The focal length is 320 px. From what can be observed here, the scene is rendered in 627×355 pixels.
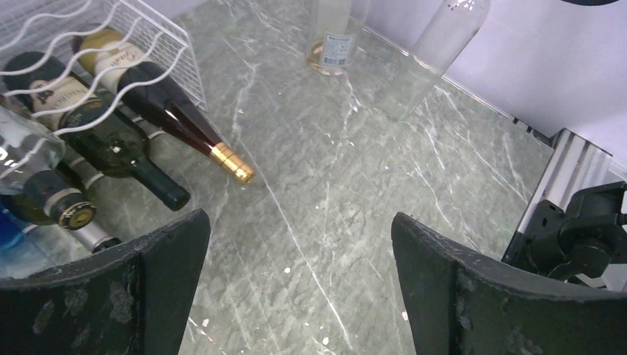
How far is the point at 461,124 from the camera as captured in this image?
1.880 feet

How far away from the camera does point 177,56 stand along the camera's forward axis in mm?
402

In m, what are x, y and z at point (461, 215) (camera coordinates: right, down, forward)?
(0.226, 0.055, 0.483)

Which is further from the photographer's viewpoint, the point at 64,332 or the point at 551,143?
the point at 551,143

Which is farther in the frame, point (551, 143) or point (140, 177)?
point (551, 143)

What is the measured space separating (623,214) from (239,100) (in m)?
0.52

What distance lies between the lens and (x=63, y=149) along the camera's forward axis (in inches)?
12.22

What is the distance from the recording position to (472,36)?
0.38 m

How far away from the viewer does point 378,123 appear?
547mm

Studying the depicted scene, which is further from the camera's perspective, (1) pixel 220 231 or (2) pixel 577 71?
(2) pixel 577 71

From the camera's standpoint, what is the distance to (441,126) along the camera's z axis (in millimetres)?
565

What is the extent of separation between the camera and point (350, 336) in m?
0.38

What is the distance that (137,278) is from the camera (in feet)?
0.28

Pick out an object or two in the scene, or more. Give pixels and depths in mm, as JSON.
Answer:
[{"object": "wine rack", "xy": [148, 30], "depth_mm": 425}]

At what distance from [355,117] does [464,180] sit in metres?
0.21

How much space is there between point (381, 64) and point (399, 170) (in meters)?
0.24

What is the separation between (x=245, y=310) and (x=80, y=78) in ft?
1.24

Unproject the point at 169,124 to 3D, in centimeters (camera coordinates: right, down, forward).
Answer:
(-19.5, -7.5, 43.4)
